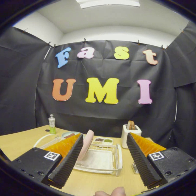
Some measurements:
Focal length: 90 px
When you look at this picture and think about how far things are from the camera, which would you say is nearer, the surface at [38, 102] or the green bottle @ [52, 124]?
That's the green bottle @ [52, 124].

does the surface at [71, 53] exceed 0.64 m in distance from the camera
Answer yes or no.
yes

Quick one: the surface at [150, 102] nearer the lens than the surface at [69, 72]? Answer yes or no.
yes

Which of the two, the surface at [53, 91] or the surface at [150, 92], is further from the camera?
The surface at [53, 91] is farther.

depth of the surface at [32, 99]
Around 0.916 m.

